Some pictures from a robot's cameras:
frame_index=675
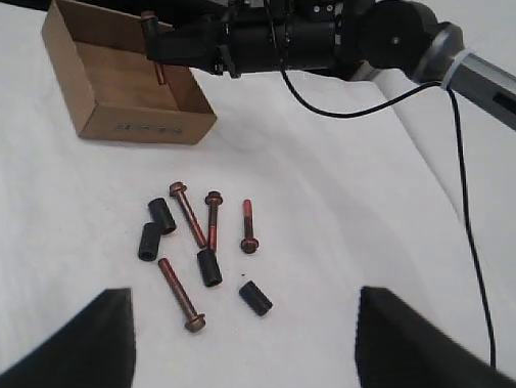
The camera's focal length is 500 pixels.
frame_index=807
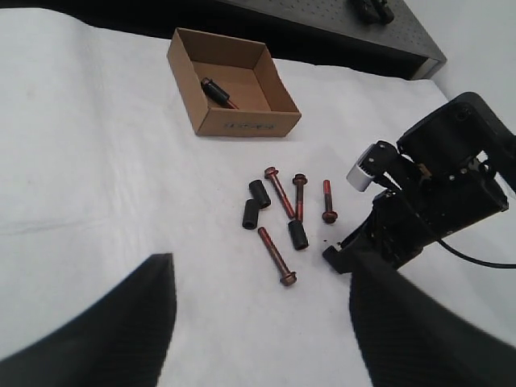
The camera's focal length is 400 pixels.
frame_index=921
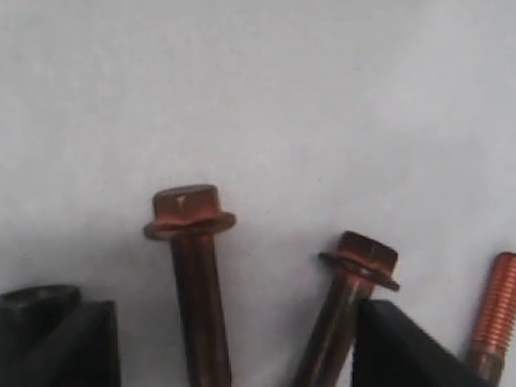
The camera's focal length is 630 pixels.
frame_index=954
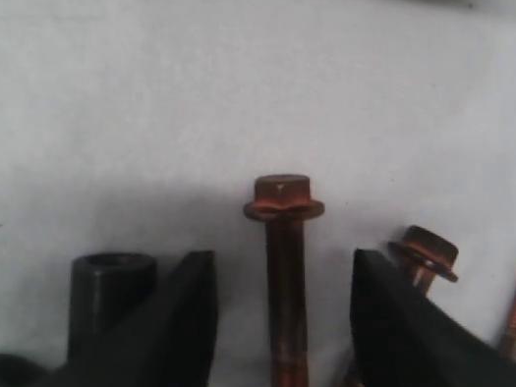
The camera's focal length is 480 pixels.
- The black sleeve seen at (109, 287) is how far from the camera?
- 9.8 centimetres
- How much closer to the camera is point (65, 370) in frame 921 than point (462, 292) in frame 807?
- 49.1 centimetres
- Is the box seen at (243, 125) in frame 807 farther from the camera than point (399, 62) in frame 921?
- yes
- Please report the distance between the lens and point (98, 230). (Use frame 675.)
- 45.4 centimetres
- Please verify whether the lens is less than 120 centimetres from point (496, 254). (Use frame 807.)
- yes
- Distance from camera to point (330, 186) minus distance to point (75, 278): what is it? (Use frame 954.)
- 2.7 centimetres
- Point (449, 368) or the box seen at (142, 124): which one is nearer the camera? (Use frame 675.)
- point (449, 368)
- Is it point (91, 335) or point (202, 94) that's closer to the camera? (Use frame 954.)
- point (91, 335)
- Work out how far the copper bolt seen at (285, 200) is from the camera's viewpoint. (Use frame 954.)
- 11.3 centimetres
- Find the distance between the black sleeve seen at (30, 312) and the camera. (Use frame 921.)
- 11.5 centimetres
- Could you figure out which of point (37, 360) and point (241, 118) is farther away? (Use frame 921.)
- point (241, 118)
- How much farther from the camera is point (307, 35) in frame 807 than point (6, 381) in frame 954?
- 64.9 centimetres
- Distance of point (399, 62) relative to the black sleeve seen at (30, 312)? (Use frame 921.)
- 10.6 centimetres
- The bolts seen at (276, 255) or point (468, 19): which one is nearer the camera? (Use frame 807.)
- the bolts seen at (276, 255)
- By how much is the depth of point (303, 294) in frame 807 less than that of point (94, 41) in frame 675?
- 13.2 centimetres
